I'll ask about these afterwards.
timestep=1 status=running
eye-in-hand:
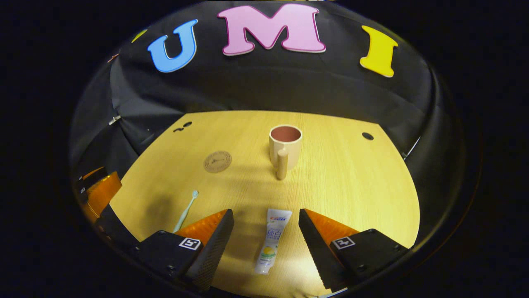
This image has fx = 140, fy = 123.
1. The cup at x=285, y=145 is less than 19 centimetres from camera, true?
no
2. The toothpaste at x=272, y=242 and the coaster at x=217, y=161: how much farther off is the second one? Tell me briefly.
Just about 19.2 centimetres.
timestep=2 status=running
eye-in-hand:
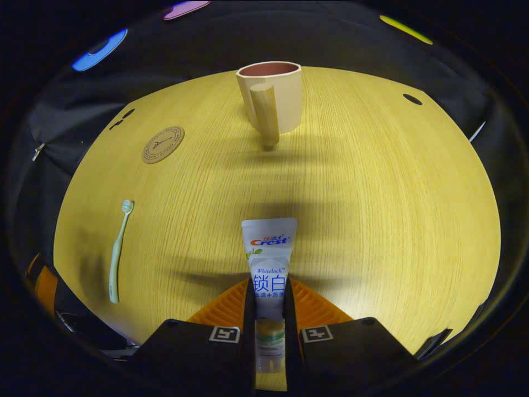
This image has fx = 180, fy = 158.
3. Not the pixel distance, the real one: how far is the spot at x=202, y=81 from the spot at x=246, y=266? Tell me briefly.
They're about 54.5 centimetres apart.
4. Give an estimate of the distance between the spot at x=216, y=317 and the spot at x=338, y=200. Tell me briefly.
Approximately 16.5 centimetres.
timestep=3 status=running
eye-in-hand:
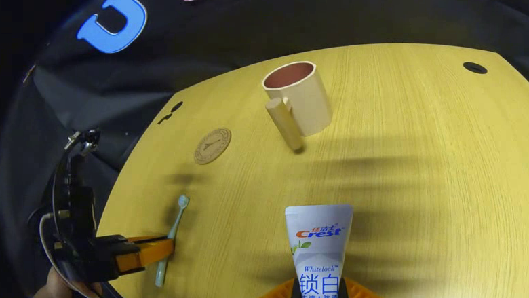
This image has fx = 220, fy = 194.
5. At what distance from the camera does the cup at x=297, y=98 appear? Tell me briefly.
The cup at x=297, y=98 sits about 28.4 centimetres away.
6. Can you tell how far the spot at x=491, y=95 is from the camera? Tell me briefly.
21.5 centimetres.
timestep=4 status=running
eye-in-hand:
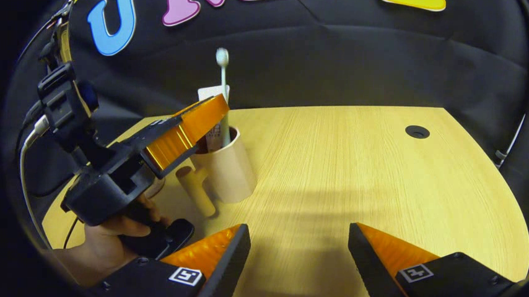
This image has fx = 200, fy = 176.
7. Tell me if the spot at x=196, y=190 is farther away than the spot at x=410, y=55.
no
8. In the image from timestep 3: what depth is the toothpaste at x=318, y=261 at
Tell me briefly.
Depth: 11.7 centimetres.
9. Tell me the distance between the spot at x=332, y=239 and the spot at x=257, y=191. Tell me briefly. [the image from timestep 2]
10.0 centimetres
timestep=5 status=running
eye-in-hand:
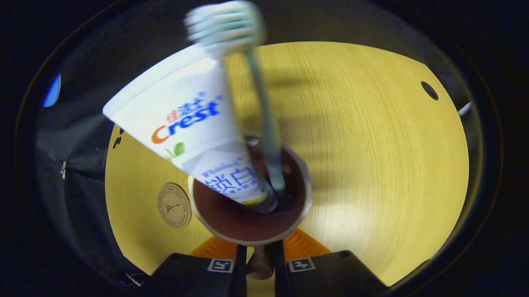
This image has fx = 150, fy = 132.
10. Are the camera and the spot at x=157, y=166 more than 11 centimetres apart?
yes
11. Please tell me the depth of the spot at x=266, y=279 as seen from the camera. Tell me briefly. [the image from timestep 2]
Approximately 12.4 centimetres.
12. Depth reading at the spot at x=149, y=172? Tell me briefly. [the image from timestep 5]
Depth: 24.7 centimetres.
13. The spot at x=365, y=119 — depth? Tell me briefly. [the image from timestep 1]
Depth: 50.7 centimetres.
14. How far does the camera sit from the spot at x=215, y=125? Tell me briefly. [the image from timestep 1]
Roughly 57.5 centimetres from the viewpoint.
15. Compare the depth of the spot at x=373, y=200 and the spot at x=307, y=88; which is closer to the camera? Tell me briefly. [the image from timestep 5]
I'd say the spot at x=373, y=200.
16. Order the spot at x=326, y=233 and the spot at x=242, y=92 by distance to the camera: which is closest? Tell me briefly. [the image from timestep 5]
The spot at x=326, y=233 is the nearer one.
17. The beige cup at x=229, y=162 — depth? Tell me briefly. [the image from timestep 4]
Roughly 25.6 centimetres.
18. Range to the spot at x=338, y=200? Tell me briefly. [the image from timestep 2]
Maybe 17.8 centimetres.
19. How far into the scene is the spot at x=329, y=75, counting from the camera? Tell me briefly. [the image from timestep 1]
Depth: 37.4 centimetres.
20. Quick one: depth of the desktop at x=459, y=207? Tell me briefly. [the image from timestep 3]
Maybe 15.8 centimetres.
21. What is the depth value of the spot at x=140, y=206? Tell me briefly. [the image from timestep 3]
It's 46.8 centimetres away.
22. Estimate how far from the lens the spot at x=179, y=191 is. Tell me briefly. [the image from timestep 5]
Somewhere near 21.4 centimetres.
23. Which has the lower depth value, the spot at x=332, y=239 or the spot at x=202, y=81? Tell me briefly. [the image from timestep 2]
That's the spot at x=332, y=239.
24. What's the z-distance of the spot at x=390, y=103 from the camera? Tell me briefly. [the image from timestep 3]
I'd estimate 30.5 centimetres.
